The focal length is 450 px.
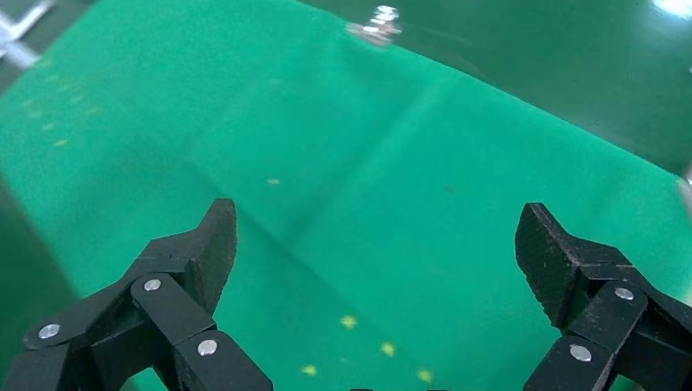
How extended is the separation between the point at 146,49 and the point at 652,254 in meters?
0.901

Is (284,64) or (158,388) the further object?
(284,64)

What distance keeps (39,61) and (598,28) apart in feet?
3.674

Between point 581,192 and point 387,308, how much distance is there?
0.834ft

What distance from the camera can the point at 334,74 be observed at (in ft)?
2.223

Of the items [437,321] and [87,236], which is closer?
[437,321]

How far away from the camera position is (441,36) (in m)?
0.633

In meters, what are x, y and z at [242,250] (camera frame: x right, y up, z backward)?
(-0.144, -0.077, -0.619)

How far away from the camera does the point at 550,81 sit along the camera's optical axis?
1.806 feet

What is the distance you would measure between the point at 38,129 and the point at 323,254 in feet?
2.380

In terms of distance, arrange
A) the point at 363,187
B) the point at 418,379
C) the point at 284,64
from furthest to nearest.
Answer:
the point at 284,64, the point at 363,187, the point at 418,379

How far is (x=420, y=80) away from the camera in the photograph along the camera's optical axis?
24.26 inches

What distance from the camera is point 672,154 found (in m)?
0.473

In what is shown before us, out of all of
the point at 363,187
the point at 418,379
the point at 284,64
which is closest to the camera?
the point at 418,379

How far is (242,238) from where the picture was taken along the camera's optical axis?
62.6 cm

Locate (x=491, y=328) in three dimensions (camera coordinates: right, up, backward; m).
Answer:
(0.156, -0.142, -0.474)

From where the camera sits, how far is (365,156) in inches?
23.82

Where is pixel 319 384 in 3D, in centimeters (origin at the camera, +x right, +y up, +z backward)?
(-3.1, -21.8, -51.6)

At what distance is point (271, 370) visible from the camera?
542mm

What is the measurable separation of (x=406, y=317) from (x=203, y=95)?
516 millimetres

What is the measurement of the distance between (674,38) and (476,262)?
1.168 ft

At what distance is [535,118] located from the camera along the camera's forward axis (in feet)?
1.765

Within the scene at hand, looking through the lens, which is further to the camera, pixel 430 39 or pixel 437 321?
pixel 430 39
